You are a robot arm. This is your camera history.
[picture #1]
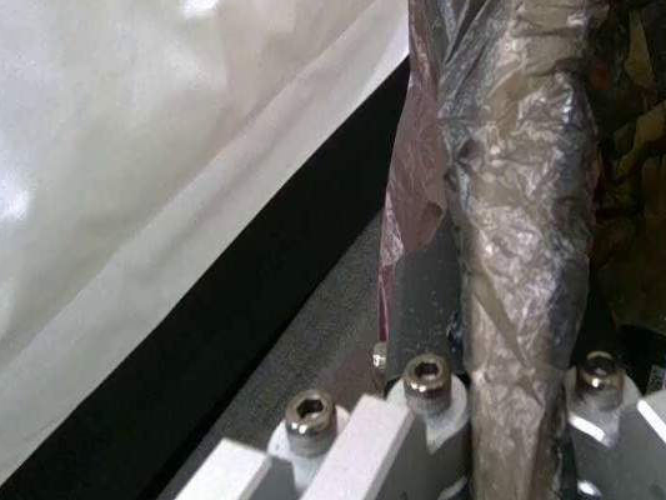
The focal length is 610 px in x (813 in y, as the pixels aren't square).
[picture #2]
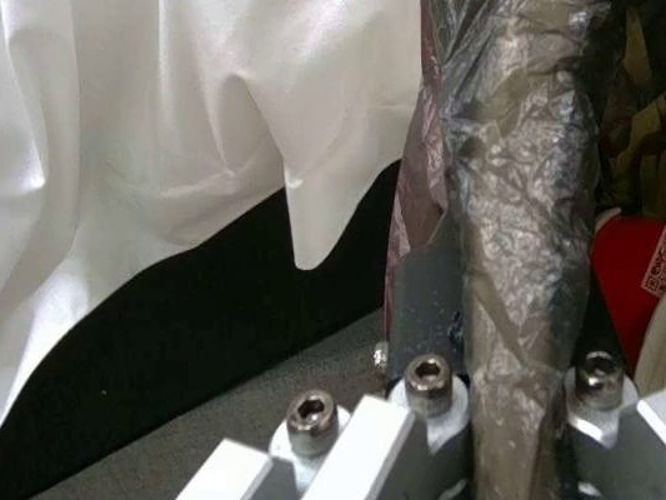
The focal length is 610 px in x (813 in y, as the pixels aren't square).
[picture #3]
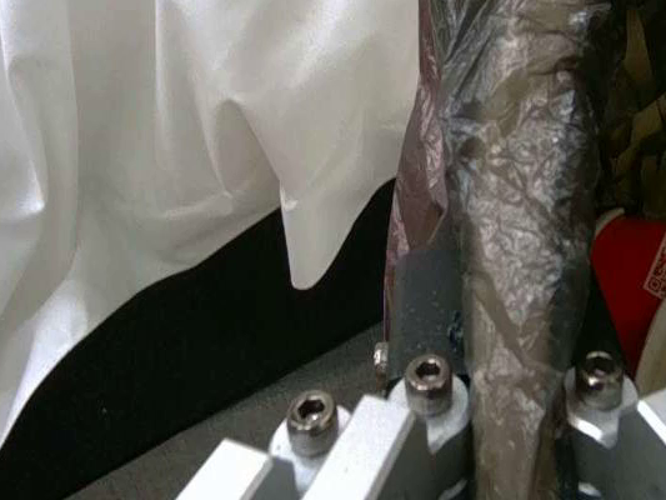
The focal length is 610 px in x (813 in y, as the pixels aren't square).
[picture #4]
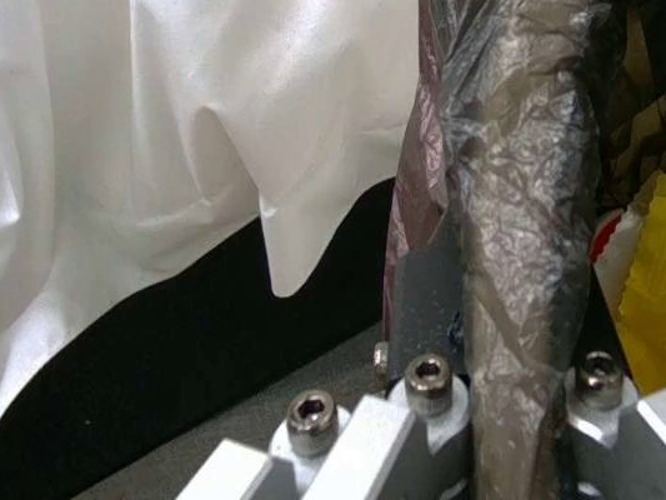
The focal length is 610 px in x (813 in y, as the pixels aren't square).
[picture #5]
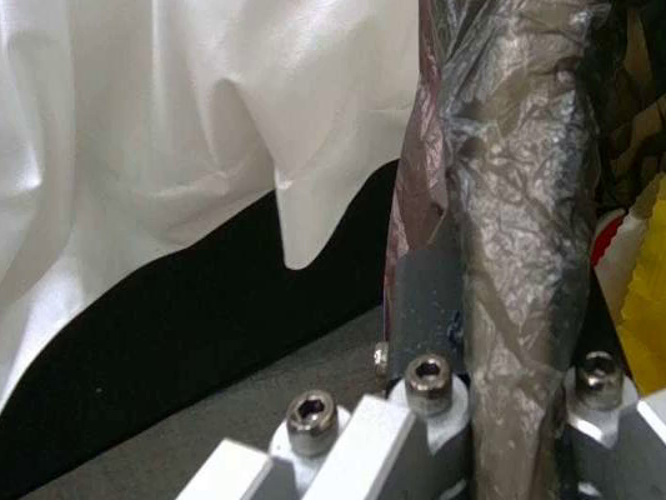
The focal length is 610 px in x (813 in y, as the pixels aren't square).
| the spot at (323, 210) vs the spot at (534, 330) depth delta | 19 cm |
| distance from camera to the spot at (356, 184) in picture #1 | 43 cm |
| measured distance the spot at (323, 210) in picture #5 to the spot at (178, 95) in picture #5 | 7 cm |
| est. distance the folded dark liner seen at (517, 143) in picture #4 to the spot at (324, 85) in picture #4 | 15 cm |
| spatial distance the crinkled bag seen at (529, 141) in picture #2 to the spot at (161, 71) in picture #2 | 21 cm |
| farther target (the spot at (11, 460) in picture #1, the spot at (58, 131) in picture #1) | the spot at (11, 460) in picture #1 |
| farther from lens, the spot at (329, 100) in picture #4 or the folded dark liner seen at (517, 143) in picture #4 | the spot at (329, 100) in picture #4 |
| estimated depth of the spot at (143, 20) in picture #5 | 28 cm |
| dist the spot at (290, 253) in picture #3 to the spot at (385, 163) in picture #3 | 5 cm |
